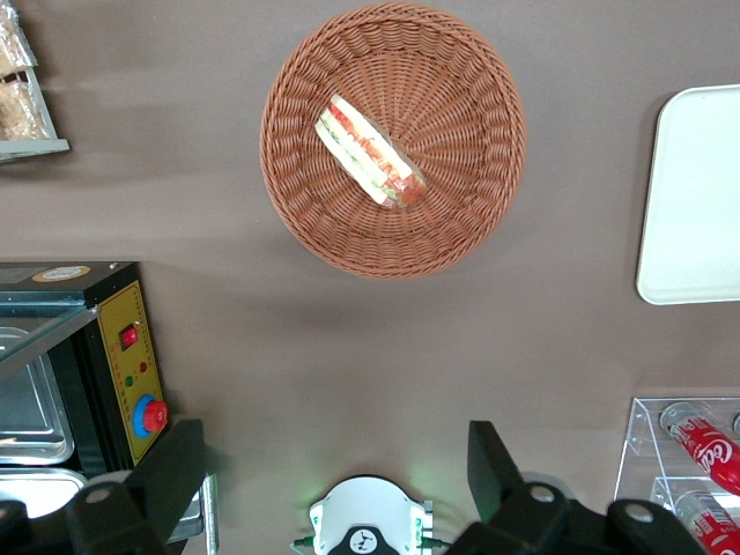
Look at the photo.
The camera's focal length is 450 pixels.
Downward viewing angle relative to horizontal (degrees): 71°
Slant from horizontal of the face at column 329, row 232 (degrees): 57°
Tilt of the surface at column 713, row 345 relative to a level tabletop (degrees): 0°
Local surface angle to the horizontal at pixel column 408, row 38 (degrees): 63°
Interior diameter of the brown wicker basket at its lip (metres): 0.273 m
